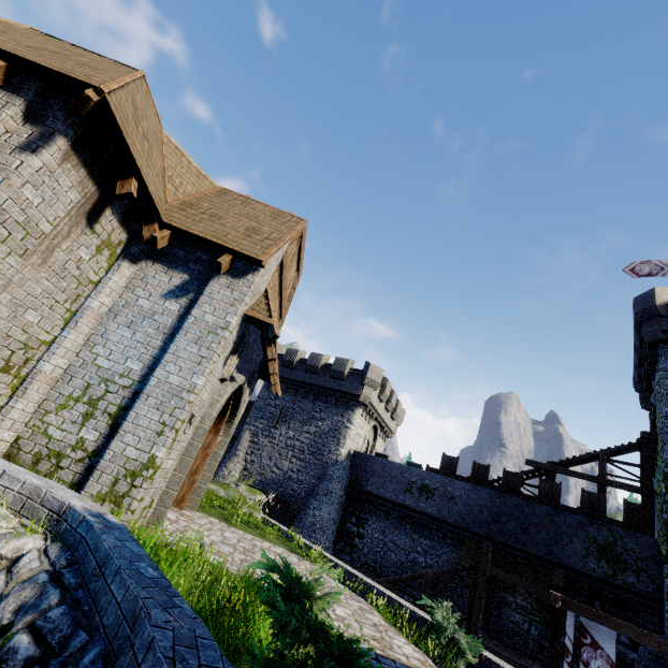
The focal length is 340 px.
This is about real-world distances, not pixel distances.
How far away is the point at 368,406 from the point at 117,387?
2272 cm

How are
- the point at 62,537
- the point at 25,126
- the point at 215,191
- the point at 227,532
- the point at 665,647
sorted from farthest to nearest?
the point at 665,647
the point at 215,191
the point at 227,532
the point at 25,126
the point at 62,537

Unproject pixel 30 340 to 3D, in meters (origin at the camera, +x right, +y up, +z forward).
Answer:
(-5.64, -0.13, 6.31)

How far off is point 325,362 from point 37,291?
24720 mm

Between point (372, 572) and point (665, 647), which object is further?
point (372, 572)

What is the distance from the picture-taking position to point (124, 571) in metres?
3.18

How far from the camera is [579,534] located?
1840 centimetres

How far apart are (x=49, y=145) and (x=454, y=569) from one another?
22.5 meters

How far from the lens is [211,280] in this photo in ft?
25.8

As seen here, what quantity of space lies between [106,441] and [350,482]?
2232cm

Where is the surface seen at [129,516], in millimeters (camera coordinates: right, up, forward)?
(-3594, -3194, 5983)

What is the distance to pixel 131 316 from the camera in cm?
750

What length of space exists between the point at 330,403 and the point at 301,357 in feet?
17.9

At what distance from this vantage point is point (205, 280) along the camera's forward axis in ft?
26.5

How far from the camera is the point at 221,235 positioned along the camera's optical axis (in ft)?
27.2

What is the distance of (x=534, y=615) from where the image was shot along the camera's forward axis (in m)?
17.9

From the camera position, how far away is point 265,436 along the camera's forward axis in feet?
94.8

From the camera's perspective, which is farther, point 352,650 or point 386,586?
point 386,586

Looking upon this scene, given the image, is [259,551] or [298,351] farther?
[298,351]

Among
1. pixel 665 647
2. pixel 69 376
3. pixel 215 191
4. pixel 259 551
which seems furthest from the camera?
pixel 665 647

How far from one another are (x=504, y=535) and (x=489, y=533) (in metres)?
0.80

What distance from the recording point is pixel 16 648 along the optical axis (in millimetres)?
2843

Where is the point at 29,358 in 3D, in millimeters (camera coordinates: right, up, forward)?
(-5767, -461, 6438)
